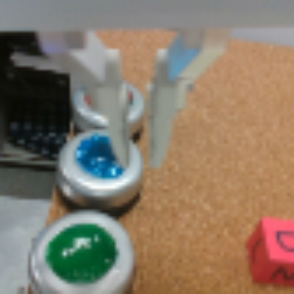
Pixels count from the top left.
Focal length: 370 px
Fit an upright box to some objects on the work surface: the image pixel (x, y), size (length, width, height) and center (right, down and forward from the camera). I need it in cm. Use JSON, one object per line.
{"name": "round silver tin", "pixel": [78, 187], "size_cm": [6.6, 5.9, 4.5], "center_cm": [-3.7, 2.5, 30.0]}

